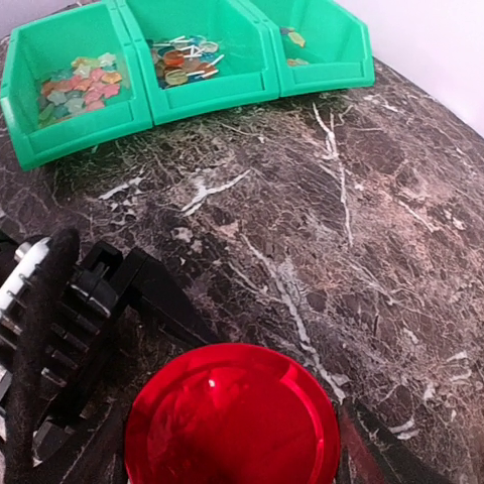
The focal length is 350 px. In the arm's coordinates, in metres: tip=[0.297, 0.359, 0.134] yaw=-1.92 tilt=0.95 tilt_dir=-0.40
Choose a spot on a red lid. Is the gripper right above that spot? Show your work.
Red lid: at (233, 413)
Where the gripper would land: (230, 418)
Error right in the picture ≈ 0.001 m
Error up in the picture ≈ 0.001 m
Picture right, in the arm's axes = (cos(yaw), sin(yaw)) = (cos(-1.92), sin(-1.92)) = (-0.342, -0.940)
Picture up, in the arm's axes = (-sin(yaw), cos(yaw)) = (0.940, -0.342)
Move = error right × picture right + error up × picture up = 0.001 × (-0.342, -0.940) + 0.001 × (0.940, -0.342) = (0.001, -0.001) m
New position = tip + move = (0.297, 0.359) + (0.001, -0.001) = (0.298, 0.358) m
Length of the move = √(0.001² + (-0.001)²) = 0.001 m
Lined up (within 0.02 m)? 0.001 < 0.02, so yes
